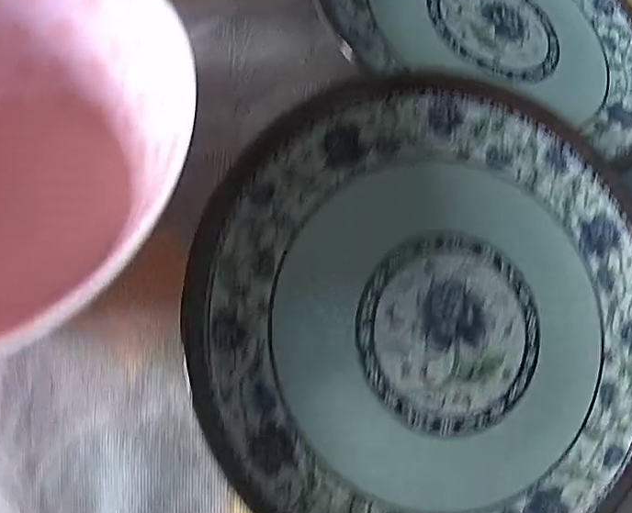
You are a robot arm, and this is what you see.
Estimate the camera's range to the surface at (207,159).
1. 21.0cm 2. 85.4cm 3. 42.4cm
1.
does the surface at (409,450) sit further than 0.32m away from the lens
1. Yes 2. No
2.
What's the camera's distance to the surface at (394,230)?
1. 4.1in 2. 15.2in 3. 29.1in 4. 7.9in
4.
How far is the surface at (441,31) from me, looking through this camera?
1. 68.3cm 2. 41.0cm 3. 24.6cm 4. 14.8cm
3.
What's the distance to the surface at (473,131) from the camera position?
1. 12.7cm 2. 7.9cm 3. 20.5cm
3.
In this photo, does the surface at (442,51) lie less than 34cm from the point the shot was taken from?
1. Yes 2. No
1.
